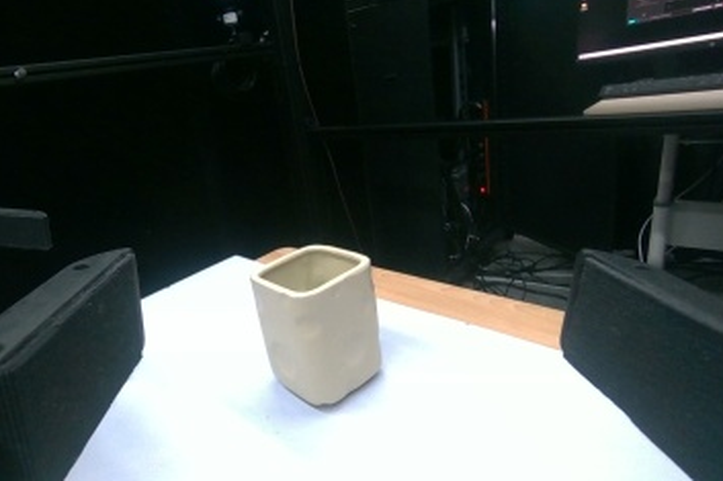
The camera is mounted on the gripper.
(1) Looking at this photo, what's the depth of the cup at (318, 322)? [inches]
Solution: I'd estimate 13.0 in.
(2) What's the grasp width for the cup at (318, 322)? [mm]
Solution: I'd estimate 100 mm.
